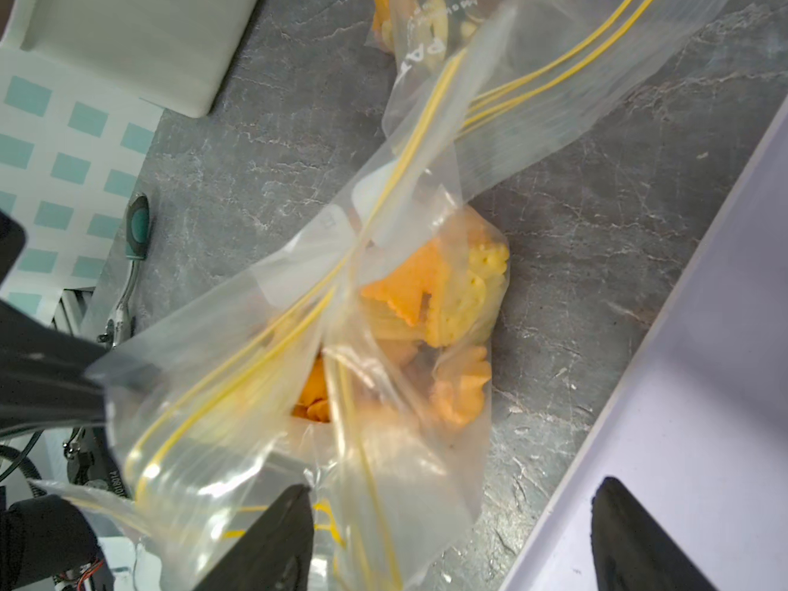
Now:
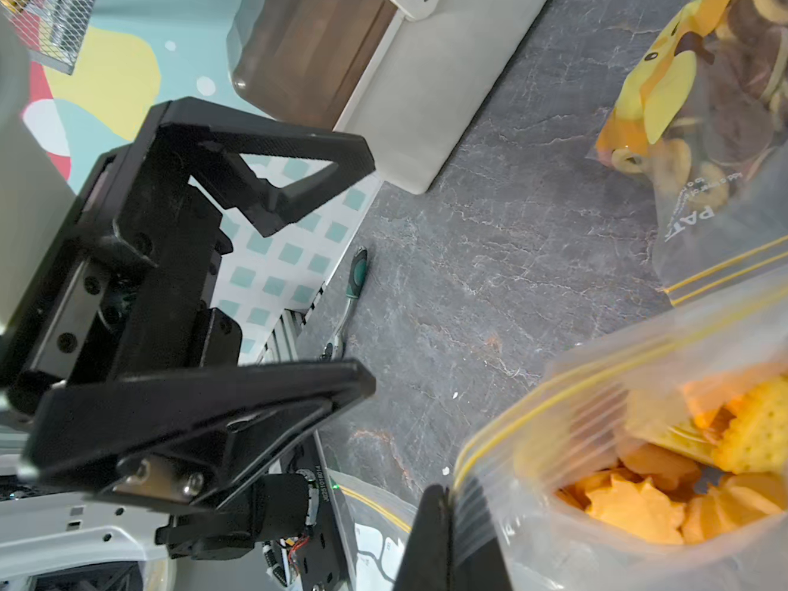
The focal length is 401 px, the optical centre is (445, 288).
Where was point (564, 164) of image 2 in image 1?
[348, 58]
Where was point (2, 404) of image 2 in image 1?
moved
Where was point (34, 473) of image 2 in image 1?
moved
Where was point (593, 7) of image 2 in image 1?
out of view
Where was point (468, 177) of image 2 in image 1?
[252, 90]
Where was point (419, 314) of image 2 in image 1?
[211, 264]
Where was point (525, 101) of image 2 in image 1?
out of view
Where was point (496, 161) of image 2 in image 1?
[279, 65]
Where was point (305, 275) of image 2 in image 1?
[85, 243]
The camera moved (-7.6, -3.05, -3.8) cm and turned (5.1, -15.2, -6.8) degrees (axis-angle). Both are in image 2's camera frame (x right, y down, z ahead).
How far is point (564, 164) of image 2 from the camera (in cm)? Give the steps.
Same point in image 1: (348, 58)
Lens distortion: small, but non-square pixels can throw off triangulation
Depth by eye ≈ 34.2 cm
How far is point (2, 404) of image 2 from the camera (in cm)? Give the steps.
Same point in image 1: it moved, so can't triangulate
Depth by eye ≈ 10.4 cm
